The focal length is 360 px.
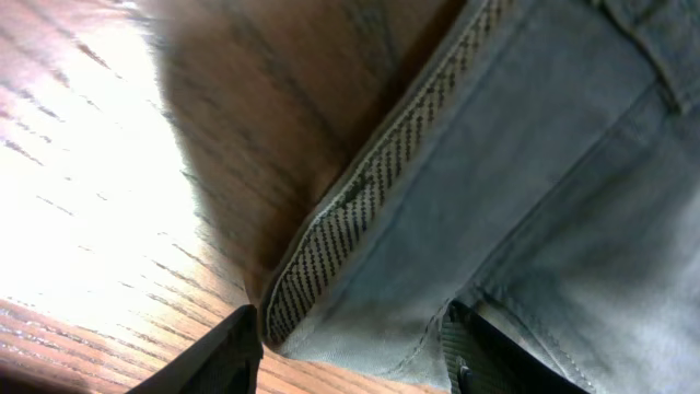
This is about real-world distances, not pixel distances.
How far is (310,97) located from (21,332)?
9.4cm

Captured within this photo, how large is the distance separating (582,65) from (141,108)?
85mm

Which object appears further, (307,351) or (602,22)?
(307,351)

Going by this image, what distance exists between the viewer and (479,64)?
66mm

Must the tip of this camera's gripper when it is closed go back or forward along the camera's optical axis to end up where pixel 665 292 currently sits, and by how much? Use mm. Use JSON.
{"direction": "forward", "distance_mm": 21}

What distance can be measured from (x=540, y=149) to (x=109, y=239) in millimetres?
98

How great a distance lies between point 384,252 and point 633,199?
0.068 m

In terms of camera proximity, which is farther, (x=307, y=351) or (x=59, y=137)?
(x=307, y=351)

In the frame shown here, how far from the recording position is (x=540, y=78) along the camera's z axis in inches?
2.75

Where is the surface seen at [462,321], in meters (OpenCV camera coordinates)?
(0.025, 0.028, 0.081)

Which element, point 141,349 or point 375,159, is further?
point 141,349

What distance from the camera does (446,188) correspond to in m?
0.080

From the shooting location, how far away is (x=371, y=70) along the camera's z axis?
2.65 inches

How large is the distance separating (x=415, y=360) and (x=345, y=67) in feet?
0.297

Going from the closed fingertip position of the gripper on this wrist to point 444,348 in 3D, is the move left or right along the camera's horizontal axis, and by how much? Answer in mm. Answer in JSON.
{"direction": "right", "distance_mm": 26}

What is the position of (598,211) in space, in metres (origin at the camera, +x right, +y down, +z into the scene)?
(0.065, 0.004, 0.093)

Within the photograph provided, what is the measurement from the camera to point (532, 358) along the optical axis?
0.063 metres

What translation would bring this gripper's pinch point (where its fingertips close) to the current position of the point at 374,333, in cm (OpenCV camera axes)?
(0.7, 0.4, 0.3)

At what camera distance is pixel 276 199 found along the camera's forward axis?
8.0cm

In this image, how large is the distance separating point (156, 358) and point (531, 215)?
112 mm

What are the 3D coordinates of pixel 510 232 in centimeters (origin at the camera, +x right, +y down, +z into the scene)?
(4.1, 0.9, 9.2)

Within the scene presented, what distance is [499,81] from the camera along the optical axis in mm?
68

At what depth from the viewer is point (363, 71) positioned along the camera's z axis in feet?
0.220

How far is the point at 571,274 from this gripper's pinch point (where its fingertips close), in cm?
6.7

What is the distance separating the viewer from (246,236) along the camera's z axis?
8.4 centimetres
